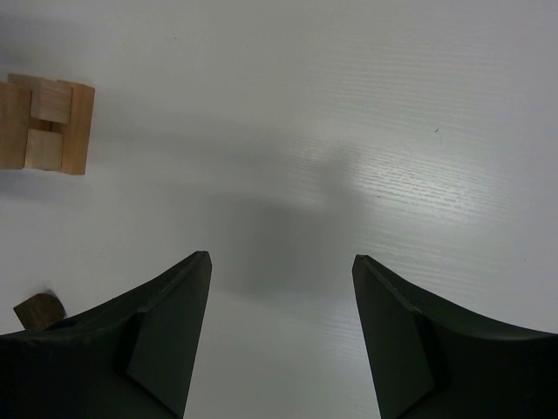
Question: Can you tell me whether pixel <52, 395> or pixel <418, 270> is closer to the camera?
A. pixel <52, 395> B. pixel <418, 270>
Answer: A

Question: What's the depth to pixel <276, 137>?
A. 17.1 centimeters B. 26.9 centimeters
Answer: B

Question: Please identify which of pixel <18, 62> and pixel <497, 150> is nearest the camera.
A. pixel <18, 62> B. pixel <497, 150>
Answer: B

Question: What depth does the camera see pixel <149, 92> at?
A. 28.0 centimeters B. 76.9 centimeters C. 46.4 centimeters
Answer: A

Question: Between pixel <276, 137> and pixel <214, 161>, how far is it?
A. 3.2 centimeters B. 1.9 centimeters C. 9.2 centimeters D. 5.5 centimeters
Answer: D

